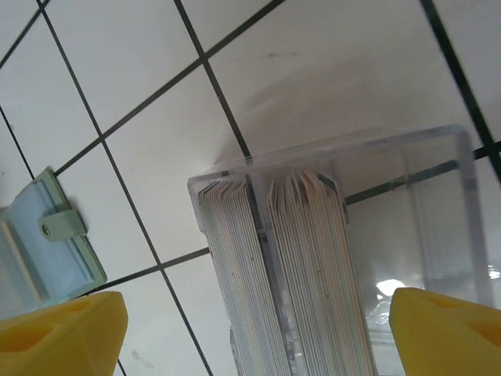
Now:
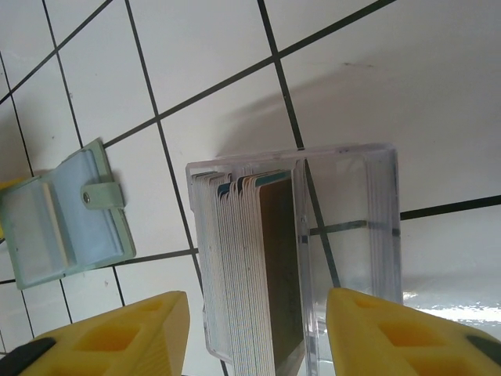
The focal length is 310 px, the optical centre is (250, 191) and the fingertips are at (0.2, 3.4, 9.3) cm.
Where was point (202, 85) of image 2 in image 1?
[137, 99]
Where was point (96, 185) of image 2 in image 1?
[53, 215]
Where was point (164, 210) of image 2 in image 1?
[126, 229]
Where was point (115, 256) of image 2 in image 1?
[86, 284]
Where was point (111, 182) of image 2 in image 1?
[69, 210]
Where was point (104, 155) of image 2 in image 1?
[56, 183]
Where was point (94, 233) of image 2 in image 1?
[61, 265]
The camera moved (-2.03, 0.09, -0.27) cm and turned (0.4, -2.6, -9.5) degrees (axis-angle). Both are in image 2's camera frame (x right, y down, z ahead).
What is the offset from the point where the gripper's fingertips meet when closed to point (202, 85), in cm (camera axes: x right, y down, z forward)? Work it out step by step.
In image 1: (137, 99)
Lens distortion: small
Corrected for the turn = (137, 99) rotated by (-0.4, 2.6, 9.5) degrees = (169, 87)
Disparity in x = 169 - 202 = -33 px
Pixels from centre = 169 - 250 = -81 px
Depth = (focal length · move right - pixels from centre · move ahead) / disparity = (310 · (-2.03) - (-81) · (-0.27)) / (-33) = (-629.3 - 21.87) / (-33) = -651.17 / (-33) = 19.7 cm
Right of the camera = (x - centre x) · depth / focal length = (202 - 250) · 19.7 / 310 = -3.1 cm
Down from the camera = (y - centre y) · depth / focal length = (85 - 191) · 19.7 / 310 = -6.7 cm
From the fingertips = (right, down, depth) - fingertips = (-3.1, -6.7, 19.7) - (0.2, 3.4, 9.3) = (-3.3, -10.1, 10.4) cm
Is that point where the fingertips would close? no
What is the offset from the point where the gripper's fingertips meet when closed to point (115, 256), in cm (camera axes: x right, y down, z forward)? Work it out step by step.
In image 1: (86, 284)
Lens distortion: small
Corrected for the turn = (86, 284) rotated by (-0.4, 2.6, 9.5) degrees = (90, 258)
Disparity in x = 90 - 115 = -25 px
Pixels from centre = 90 - 250 = -160 px
Depth = (focal length · move right - pixels from centre · move ahead) / disparity = (310 · (-2.03) - (-160) · (-0.27)) / (-25) = (-629.3 - 43.2) / (-25) = -672.5 / (-25) = 26.9 cm
Right of the camera = (x - centre x) · depth / focal length = (115 - 250) · 26.9 / 310 = -11.7 cm
Down from the camera = (y - centre y) · depth / focal length = (256 - 191) · 26.9 / 310 = 5.6 cm
From the fingertips = (right, down, depth) - fingertips = (-11.7, 5.6, 26.9) - (0.2, 3.4, 9.3) = (-11.9, 2.2, 17.6) cm
Is that point where the fingertips would close? no
